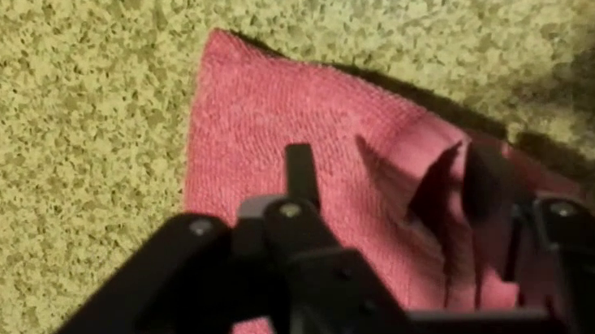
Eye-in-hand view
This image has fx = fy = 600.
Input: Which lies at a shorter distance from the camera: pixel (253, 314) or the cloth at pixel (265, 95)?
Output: Pixel (253, 314)
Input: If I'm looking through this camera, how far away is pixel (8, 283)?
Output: Around 13.6 inches
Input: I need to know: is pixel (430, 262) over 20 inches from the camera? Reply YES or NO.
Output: NO
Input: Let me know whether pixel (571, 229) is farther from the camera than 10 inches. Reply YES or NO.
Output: NO
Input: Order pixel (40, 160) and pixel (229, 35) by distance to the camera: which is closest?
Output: Pixel (229, 35)
